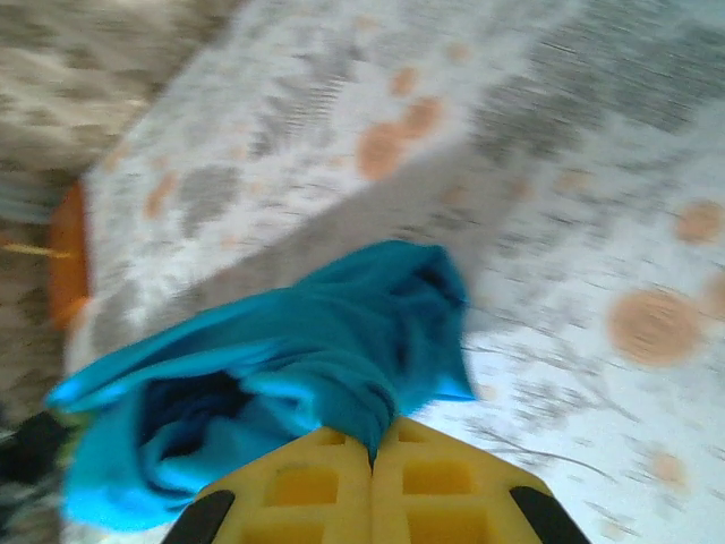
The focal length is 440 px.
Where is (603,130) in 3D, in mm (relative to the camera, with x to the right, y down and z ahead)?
(133, -79, 245)

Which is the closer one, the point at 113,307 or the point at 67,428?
the point at 67,428

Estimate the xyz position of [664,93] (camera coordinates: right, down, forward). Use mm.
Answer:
(156, -93, 229)

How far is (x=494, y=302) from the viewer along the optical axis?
27.1 cm

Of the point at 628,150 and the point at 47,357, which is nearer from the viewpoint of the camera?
the point at 628,150

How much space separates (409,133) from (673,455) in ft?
0.83

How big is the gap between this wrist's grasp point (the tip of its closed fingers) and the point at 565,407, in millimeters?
184

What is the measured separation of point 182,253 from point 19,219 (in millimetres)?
474

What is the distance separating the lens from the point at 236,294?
0.43 m

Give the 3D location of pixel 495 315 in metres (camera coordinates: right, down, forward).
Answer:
(0.079, 0.027, 0.269)

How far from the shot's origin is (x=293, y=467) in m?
0.07

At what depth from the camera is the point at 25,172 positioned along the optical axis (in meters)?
0.72

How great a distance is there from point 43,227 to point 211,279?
1.762 feet

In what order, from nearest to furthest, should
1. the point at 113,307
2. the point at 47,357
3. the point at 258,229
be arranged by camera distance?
the point at 258,229 → the point at 113,307 → the point at 47,357

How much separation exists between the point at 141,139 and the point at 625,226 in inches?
24.41

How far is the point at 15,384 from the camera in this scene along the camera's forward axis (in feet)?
2.24

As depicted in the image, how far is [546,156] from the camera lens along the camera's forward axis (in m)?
0.26

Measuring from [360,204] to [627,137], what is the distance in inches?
7.26

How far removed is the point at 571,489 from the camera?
23.0 centimetres

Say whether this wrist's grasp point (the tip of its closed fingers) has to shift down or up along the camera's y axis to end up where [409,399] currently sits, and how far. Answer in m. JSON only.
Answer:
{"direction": "down", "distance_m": 0.028}

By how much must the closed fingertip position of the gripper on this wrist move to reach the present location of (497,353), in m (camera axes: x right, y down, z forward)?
(0.078, 0.013, 0.172)

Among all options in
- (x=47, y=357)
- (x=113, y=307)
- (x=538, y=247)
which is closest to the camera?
(x=538, y=247)

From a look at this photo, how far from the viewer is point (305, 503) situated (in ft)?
0.24

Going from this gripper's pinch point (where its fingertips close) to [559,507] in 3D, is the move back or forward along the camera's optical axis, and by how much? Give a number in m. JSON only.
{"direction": "back", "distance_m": 0.035}

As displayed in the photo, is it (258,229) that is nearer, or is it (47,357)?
(258,229)

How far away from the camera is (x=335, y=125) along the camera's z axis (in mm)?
378

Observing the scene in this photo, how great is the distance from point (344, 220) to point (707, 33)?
0.25 metres
